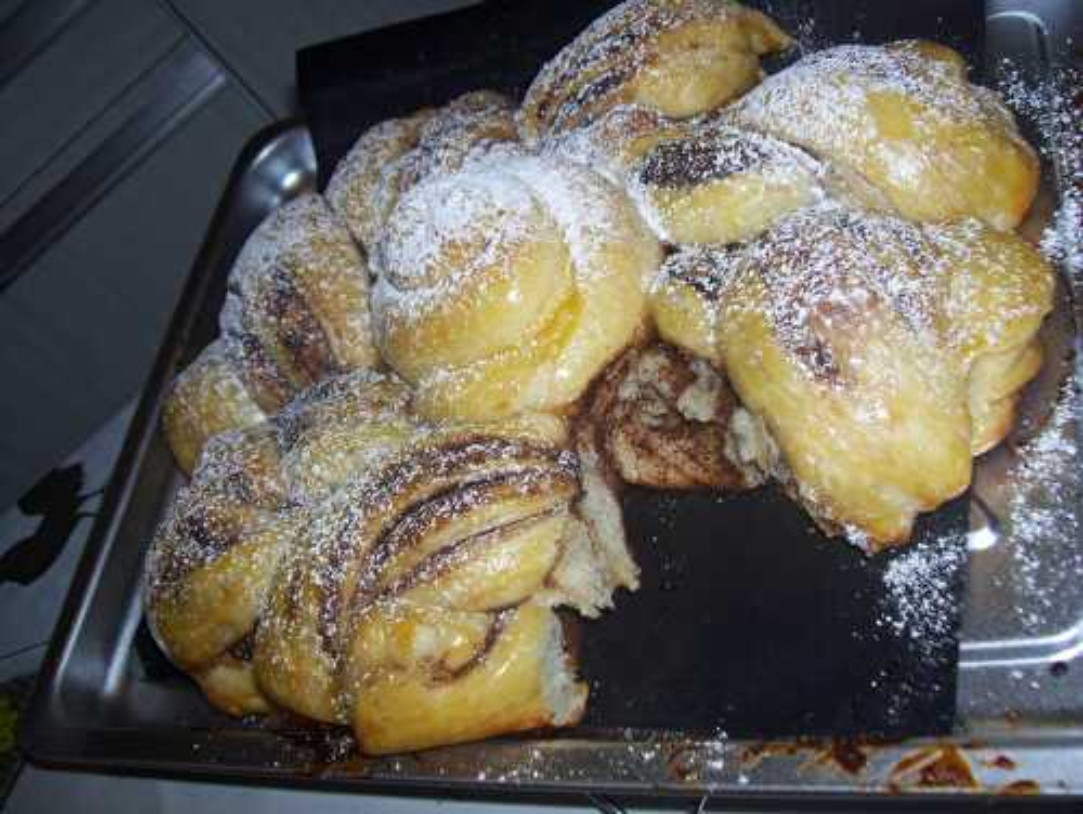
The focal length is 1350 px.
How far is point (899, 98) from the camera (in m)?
0.502
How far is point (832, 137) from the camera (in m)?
0.504
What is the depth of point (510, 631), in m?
0.499
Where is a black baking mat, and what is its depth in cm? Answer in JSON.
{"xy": [778, 622], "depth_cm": 49.5}
